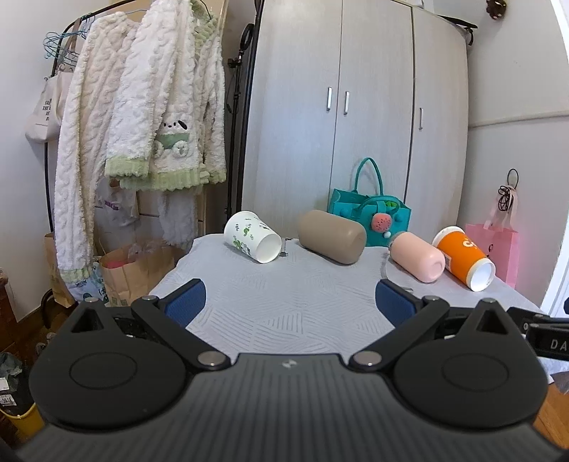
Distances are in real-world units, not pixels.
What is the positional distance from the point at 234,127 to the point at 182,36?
605mm

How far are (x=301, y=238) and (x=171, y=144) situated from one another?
0.45 m

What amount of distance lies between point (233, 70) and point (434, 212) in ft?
3.99

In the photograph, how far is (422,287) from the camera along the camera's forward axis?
37.2cm

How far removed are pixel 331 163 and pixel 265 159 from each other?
10.32 inches

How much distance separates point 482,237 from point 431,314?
3.566 ft

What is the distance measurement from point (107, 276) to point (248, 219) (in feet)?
2.37

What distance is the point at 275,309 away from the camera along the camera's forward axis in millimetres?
292

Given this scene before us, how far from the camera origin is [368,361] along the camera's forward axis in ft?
0.18

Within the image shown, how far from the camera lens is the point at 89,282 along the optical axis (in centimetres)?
83.1

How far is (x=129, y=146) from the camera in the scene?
20.65 inches

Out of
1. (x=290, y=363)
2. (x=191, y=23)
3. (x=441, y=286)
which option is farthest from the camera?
(x=191, y=23)

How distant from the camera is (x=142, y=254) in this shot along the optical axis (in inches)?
36.41

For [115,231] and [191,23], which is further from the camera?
[115,231]

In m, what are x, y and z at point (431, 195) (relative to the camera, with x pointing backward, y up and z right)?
(-1.105, 0.115, 0.671)

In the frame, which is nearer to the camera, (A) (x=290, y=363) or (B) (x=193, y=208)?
(A) (x=290, y=363)

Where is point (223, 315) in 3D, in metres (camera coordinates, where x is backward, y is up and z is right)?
(-0.267, -0.102, -0.068)

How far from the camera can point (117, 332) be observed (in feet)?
0.20

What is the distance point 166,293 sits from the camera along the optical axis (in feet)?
0.94

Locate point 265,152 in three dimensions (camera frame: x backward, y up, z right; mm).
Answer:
(-998, 257, -86)

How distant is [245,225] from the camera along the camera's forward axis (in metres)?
0.43

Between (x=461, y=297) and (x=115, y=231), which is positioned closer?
(x=461, y=297)

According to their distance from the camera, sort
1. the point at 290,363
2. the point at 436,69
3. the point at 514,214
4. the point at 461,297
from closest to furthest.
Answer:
the point at 290,363 → the point at 461,297 → the point at 514,214 → the point at 436,69
